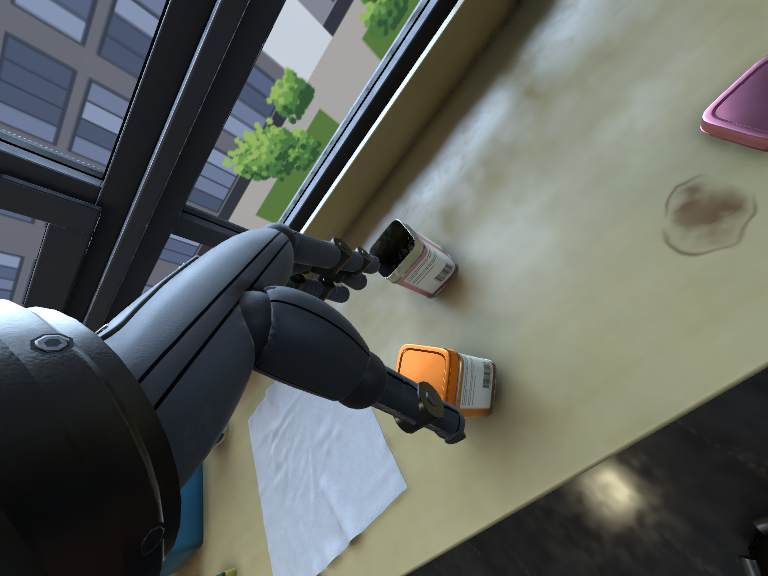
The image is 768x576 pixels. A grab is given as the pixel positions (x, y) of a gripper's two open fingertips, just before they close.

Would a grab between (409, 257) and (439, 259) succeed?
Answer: Yes

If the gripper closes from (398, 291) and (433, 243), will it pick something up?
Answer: Yes

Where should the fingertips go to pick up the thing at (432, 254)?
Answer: [[396, 289], [429, 238]]

